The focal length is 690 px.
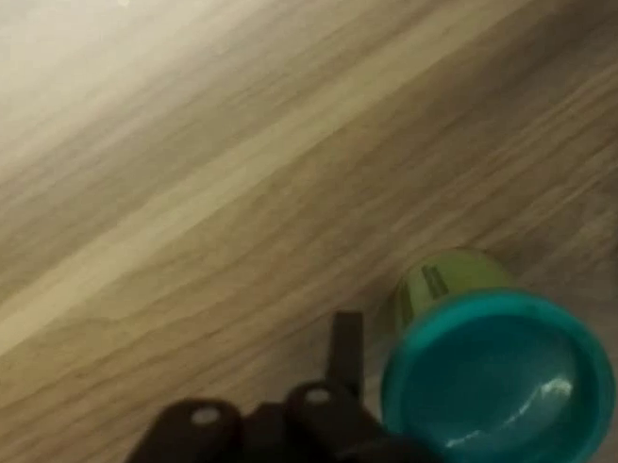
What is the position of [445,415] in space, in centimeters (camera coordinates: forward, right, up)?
(15.0, 3.0, -4.1)

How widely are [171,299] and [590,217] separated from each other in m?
0.12

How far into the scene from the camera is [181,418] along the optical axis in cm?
11.4

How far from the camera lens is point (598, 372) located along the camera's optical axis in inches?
5.49

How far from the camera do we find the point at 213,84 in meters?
0.18

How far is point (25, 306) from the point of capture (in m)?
0.20

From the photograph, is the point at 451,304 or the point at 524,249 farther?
the point at 524,249

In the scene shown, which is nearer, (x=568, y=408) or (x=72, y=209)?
(x=568, y=408)

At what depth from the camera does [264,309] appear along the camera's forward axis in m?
0.20

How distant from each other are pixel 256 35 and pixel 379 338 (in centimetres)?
9.1

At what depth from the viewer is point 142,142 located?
189 mm

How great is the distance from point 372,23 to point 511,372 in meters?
0.09

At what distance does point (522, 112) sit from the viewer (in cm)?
18.2

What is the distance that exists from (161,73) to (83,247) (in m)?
0.05

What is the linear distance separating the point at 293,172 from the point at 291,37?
35 millimetres

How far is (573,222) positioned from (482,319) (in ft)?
0.20

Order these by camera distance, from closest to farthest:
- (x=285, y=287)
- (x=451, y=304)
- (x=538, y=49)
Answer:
(x=451, y=304) → (x=538, y=49) → (x=285, y=287)

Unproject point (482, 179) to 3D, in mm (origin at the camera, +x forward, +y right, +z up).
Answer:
(188, 48, 14)

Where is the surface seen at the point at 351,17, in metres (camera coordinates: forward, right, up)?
(0.178, 0.011, 0.054)

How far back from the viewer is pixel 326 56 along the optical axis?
0.18 meters

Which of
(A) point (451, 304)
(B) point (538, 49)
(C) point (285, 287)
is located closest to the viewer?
(A) point (451, 304)

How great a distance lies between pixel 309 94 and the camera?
0.603 ft

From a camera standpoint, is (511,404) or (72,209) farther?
(72,209)
